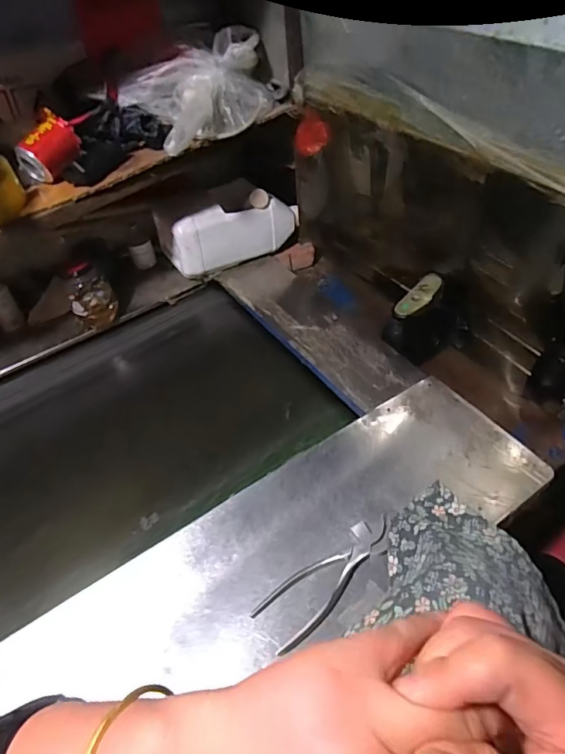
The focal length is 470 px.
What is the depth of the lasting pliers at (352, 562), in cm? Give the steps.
Edge pixels: (276, 652), (386, 549)
Actual size across the line of sight ≈ 17.7 cm
Size in pixels = sqrt((386 - 276)^2 + (652 - 549)^2) = 151 px
Distance = focal length * actual size / size in pixels = 470 * 17.7 / 151 = 55.1 cm
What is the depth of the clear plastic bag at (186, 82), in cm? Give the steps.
Edge pixels: (116, 104), (259, 40)
Actual size across the line of sight ≈ 25.9 cm
Size in pixels = sqrt((259 - 116)^2 + (104 - 40)^2) = 157 px
Distance = focal length * actual size / size in pixels = 470 * 25.9 / 157 = 77.5 cm
